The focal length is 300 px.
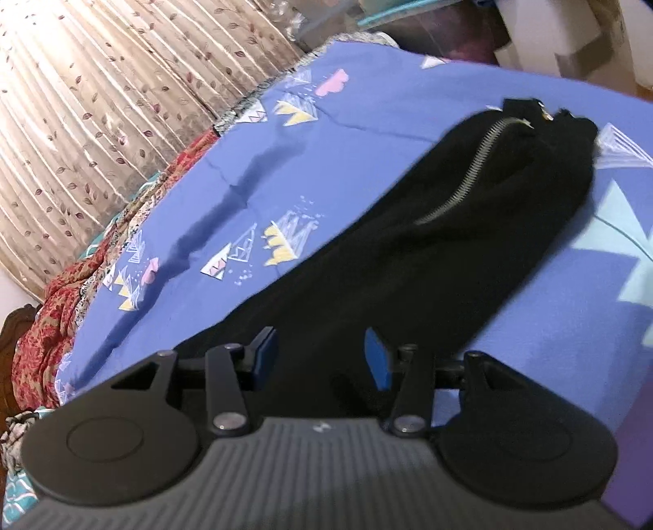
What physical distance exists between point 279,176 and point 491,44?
1.651ft

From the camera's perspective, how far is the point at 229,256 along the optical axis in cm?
50.6

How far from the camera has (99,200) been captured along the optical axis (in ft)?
3.724

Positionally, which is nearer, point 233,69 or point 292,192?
point 292,192

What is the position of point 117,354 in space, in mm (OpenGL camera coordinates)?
(-478, -217, -593)

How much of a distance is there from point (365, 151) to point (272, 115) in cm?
31.3

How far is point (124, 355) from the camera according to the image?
1.833 ft

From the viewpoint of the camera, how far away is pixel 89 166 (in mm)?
1041

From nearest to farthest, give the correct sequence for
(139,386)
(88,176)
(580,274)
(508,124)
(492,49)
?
(139,386) < (580,274) < (508,124) < (492,49) < (88,176)

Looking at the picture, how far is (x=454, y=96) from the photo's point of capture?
1.219 feet

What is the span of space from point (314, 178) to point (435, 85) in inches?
10.41

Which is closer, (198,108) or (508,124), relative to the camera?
(508,124)

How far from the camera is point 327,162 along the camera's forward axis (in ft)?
1.588

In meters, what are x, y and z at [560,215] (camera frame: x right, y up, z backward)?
(0.167, 0.033, -0.161)

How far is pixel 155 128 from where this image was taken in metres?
1.119

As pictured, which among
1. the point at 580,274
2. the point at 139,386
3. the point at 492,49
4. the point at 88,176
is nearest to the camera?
the point at 139,386

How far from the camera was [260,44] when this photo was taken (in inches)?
42.35

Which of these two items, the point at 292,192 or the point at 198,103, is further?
the point at 198,103

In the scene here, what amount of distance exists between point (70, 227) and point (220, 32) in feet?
3.766

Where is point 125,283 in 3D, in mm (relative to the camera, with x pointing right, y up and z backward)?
(-476, -48, -646)

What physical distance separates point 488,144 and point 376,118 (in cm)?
31.8

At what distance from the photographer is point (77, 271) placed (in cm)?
103.5

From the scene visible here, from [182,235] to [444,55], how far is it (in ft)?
2.184
